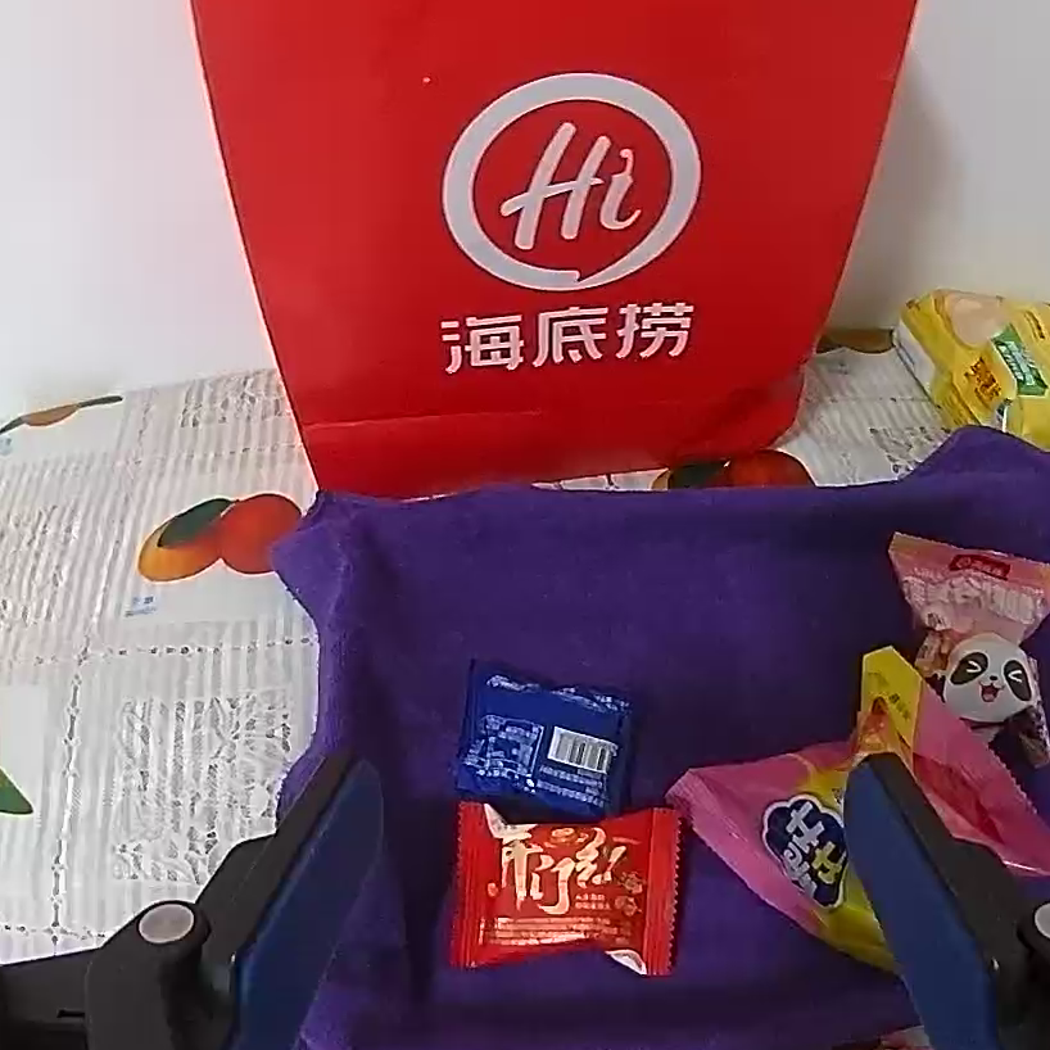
[request] distance camera the red paper bag seen at (551, 104)
Options: 21.0 cm | 38.7 cm
[reply] 21.0 cm
[request] The blue packet seen at (544, 747): how wide?
Options: 3.2 cm | 5.8 cm
[reply] 5.8 cm
